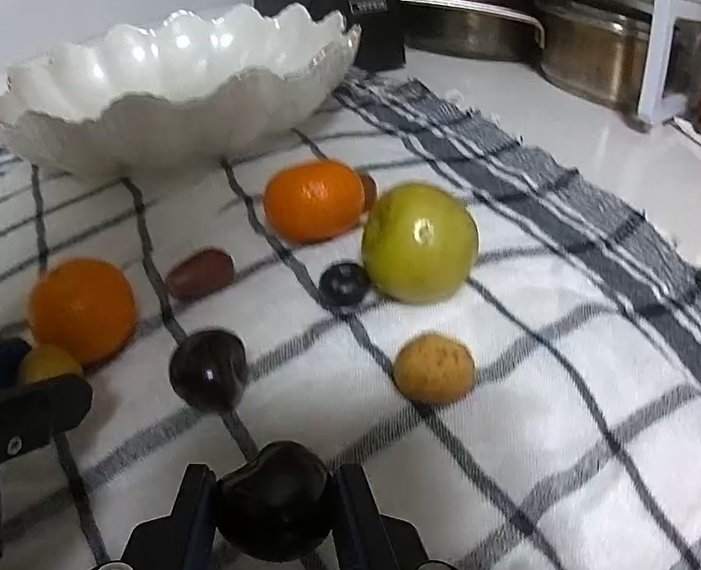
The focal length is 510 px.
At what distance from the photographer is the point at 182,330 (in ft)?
0.66

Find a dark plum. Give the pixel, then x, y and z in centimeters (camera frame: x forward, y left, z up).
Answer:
(272, 513), at (10.1, 1.6, -4.9)

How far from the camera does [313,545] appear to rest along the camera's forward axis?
10.6cm

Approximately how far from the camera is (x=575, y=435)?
16.3 centimetres

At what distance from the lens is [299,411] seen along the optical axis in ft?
0.56

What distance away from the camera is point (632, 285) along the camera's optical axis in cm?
22.8

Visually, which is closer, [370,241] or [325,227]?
[370,241]

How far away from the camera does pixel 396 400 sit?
0.578ft

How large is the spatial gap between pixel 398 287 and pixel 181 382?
0.09m

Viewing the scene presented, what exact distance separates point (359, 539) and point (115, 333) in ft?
0.45

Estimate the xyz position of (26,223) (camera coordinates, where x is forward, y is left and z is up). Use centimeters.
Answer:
(27.5, 20.1, 4.4)

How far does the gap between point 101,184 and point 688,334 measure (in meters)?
0.35

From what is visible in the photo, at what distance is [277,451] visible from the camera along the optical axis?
0.368 feet

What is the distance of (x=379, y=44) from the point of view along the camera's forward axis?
17.79 inches

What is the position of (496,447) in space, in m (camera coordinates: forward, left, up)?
(0.161, -0.050, -0.053)

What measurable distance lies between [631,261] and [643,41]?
282 millimetres

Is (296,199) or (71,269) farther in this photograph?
(296,199)

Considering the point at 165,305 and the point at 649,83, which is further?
the point at 649,83
